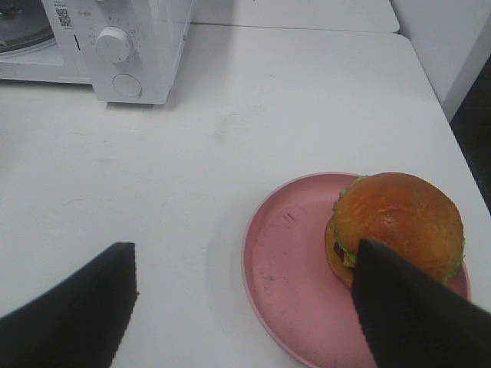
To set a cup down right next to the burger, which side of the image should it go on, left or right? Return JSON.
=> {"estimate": "right"}
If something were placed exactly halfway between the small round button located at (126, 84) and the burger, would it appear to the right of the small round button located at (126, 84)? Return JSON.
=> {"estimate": "yes"}
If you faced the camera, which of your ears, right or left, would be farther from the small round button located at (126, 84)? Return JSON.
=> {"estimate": "left"}
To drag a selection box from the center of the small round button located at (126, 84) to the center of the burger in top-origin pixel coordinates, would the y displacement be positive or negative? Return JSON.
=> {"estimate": "positive"}
